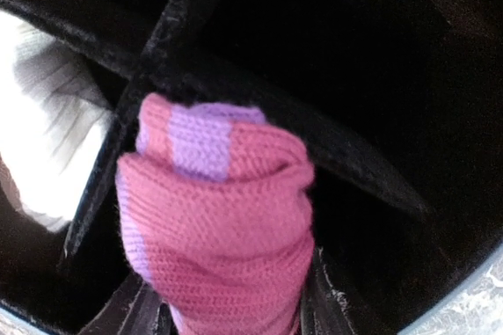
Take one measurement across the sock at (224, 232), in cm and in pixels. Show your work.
Real size ≈ 4.3 cm
Endpoints: (121, 232), (309, 232)
Size in pixels = 309 - 121 = 188 px
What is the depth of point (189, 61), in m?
0.062
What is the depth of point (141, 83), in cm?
5.6
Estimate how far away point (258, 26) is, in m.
0.099
